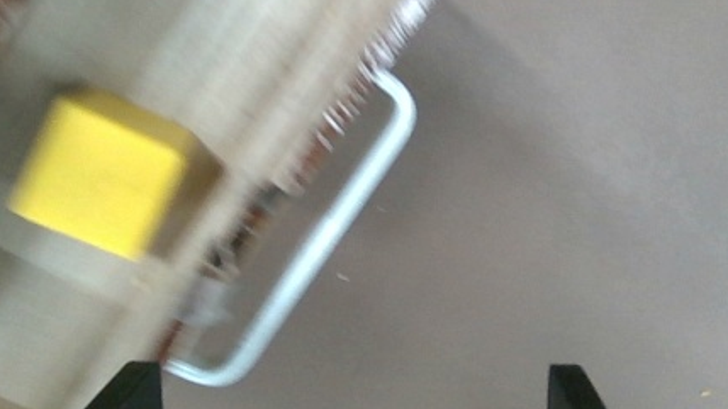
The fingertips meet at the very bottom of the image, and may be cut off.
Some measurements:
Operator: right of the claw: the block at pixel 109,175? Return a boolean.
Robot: false
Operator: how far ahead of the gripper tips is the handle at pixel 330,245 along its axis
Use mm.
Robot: 284 millimeters
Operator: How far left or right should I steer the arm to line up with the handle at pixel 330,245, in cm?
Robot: left 3.5 centimeters
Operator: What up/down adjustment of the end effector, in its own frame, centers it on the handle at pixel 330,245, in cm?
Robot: down 2.8 centimeters
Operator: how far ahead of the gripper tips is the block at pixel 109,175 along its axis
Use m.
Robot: 0.095 meters
